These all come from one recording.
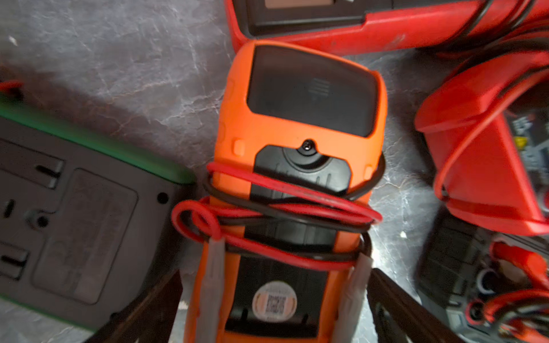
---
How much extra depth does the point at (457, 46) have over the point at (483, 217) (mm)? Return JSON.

{"value_mm": 29}

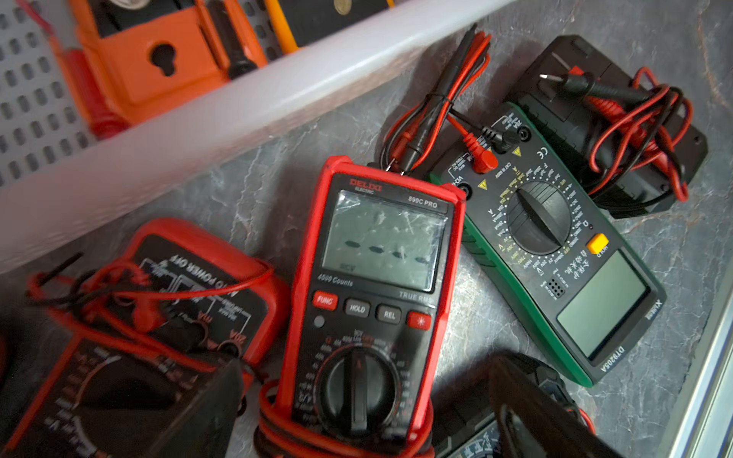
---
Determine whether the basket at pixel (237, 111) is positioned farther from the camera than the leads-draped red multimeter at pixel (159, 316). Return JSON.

{"value": false}

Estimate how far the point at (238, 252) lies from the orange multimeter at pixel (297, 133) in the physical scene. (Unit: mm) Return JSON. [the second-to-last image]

{"value_mm": 51}

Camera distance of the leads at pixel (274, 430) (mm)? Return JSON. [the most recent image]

{"value_mm": 114}

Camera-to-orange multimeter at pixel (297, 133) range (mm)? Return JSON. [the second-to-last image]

{"value_mm": 77}

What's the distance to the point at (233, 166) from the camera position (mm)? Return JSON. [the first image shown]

{"value_mm": 78}

